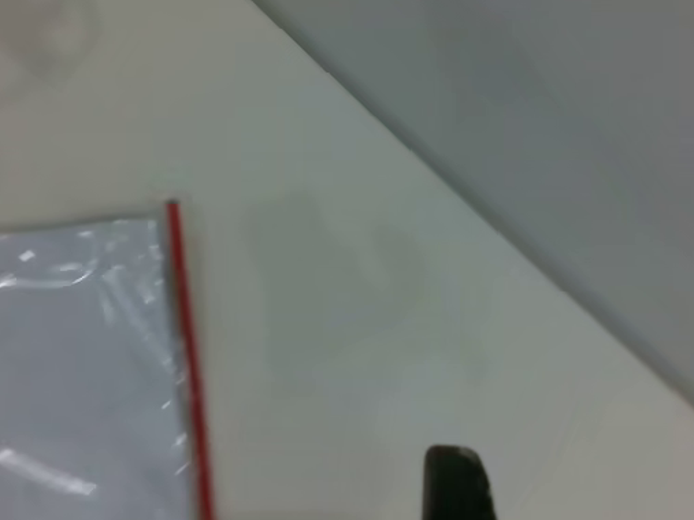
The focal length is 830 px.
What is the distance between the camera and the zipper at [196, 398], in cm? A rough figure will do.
61cm

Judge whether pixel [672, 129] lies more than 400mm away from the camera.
yes

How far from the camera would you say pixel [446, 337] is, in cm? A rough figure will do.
67cm

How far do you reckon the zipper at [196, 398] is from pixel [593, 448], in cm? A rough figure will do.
31cm

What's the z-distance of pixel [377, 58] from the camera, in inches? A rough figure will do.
26in

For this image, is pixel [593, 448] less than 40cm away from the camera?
no

